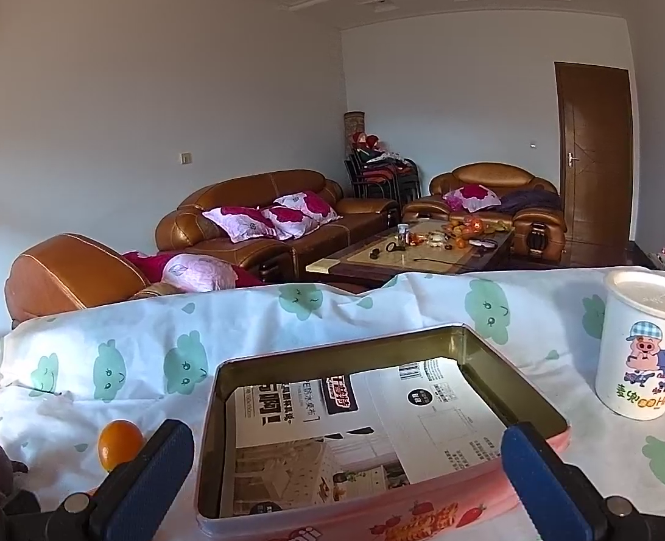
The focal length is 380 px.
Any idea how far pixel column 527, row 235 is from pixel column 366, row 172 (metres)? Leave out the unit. 1.910
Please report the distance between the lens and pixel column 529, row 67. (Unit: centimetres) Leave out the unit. 334.3
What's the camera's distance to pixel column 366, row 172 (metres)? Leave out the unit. 4.094
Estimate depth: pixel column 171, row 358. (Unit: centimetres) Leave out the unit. 31.9
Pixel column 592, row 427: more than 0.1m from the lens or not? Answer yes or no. yes
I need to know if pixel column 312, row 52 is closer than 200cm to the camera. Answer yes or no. no
